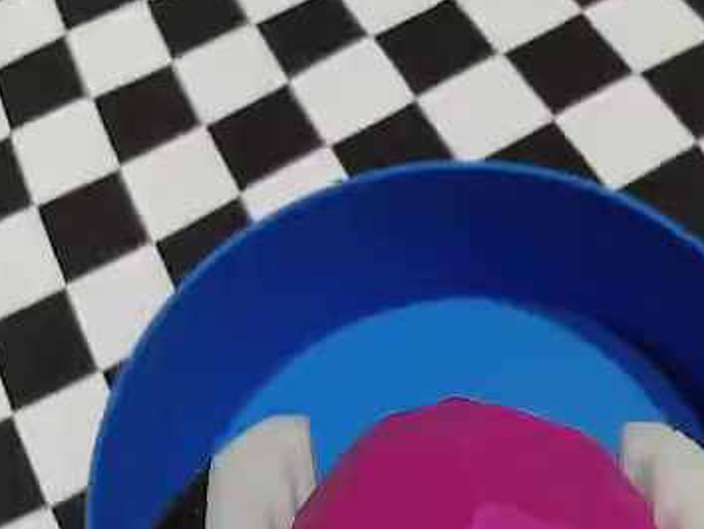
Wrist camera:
Question: The box located at (x=458, y=229) — depth?
[1] 9 cm
[2] 17 cm
Answer: [2] 17 cm

Question: Give an estimate of the distance between the box located at (x=458, y=229) and the spot at (x=245, y=321). A rough figure will do.
Answer: 4 cm

Question: I want to know how far the spot at (x=386, y=333) is from the spot at (x=502, y=508).
[1] 21 cm
[2] 11 cm
[3] 38 cm
Answer: [2] 11 cm

Question: is the spot at (x=351, y=36) more distant from the lens than the spot at (x=245, y=321)
[1] No
[2] Yes
Answer: [2] Yes

Question: Depth reading at the spot at (x=229, y=343)?
[1] 17 cm
[2] 29 cm
[3] 10 cm
[4] 50 cm
Answer: [1] 17 cm

